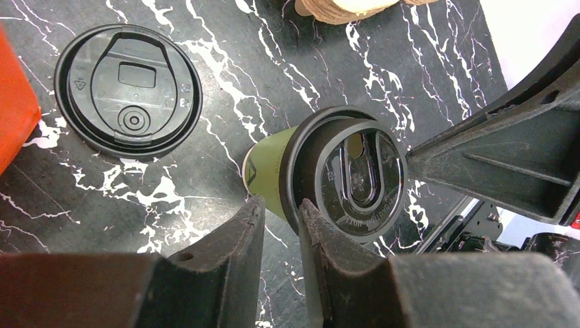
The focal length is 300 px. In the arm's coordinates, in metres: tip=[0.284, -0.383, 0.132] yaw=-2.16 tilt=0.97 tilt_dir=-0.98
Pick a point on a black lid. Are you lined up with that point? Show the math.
Black lid: at (127, 85)
Going straight down, the gripper lands at: (215, 186)
Offset right in the picture ≈ -0.067 m
Offset up in the picture ≈ 0.068 m
Picture right, in the arm's axes = (cos(yaw), sin(yaw)) = (cos(-2.16), sin(-2.16)) = (-0.556, -0.831)
Picture up, in the arm's axes = (-sin(yaw), cos(yaw)) = (0.831, -0.556)
Move = offset right · picture right + offset up · picture up = -0.067 · (-0.556, -0.831) + 0.068 · (0.831, -0.556) = (0.094, 0.018) m
New position = tip + move = (0.284, -0.383) + (0.094, 0.018) = (0.378, -0.365) m
Distance to move = √(0.094² + 0.018²) = 0.096 m
Lined up (within 0.02 m)? 0.096 ≥ 0.02, so no
